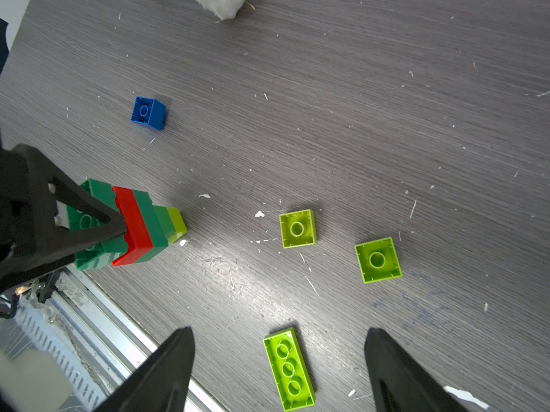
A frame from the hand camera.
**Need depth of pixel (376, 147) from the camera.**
22.6 centimeters

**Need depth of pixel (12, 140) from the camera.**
43.6 centimeters

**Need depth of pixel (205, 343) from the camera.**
27.0 centimeters

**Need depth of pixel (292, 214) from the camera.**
22.7 centimeters

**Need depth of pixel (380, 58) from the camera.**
23.2 centimeters

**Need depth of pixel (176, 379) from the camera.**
8.2 centimeters

